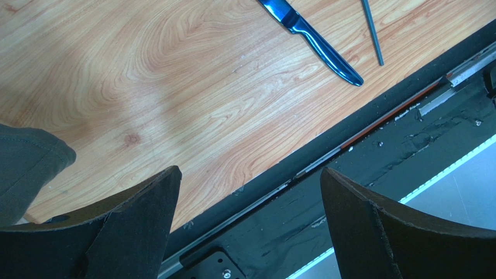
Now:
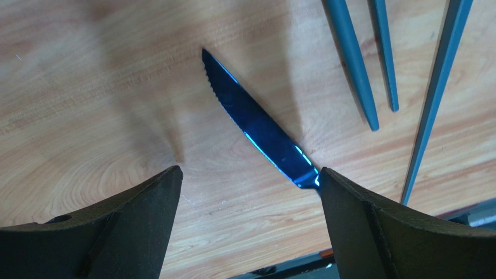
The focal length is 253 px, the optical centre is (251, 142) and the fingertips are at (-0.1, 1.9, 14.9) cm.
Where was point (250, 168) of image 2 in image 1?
[254, 19]
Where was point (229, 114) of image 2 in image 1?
out of view
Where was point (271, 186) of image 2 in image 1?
[272, 38]
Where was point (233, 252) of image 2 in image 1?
[261, 125]
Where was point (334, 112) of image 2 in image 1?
out of view
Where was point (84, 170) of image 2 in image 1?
[150, 27]
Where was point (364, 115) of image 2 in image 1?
out of view
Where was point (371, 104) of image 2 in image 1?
out of view
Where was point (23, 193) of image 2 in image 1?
[112, 53]
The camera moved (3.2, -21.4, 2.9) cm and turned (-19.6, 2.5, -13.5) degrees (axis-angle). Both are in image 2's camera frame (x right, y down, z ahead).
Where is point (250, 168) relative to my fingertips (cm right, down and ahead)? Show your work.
Match in image 1: (254, 19)
Lens distortion: small
Without the rotation = (254, 19) rotated by (19.6, -2.5, 13.5) degrees = (291, -110)
Disparity in y = -110 - 168 = -278 px
Pixels from centre = -110 - 142 = -252 px
Depth = (focal length * move down - pixels from centre * move ahead) / disparity = (253 * (-21.4) - (-252) * 2.9) / (-278) = (-5414.2 - (-730.8)) / (-278) = -4683.4 / (-278) = 16.8 cm
Right of the camera = (x - centre x) * depth / focal length = (250 - 251) * 16.8 / 253 = -0.1 cm
Down from the camera = (y - centre y) * depth / focal length = (168 - 142) * 16.8 / 253 = 1.7 cm
Offset = (right, down, depth) - fingertips = (-0.1, 1.7, 16.8) - (-0.1, 1.9, 14.9) = (0.0, -0.2, 1.9) cm
Is that point where the fingertips would close? maybe
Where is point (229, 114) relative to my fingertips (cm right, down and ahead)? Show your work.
Match in image 1: out of view, so can't triangulate
Depth ≈ 13.8 cm
Right of the camera = (x - centre x) * depth / focal length = (229 - 251) * 13.8 / 253 = -1.2 cm
Down from the camera = (y - centre y) * depth / focal length = (114 - 142) * 13.8 / 253 = -1.5 cm
Offset = (right, down, depth) - fingertips = (-1.2, -1.5, 13.8) - (-0.1, 1.9, 14.9) = (-1.1, -3.4, -1.1) cm
Is that point where the fingertips would close? no
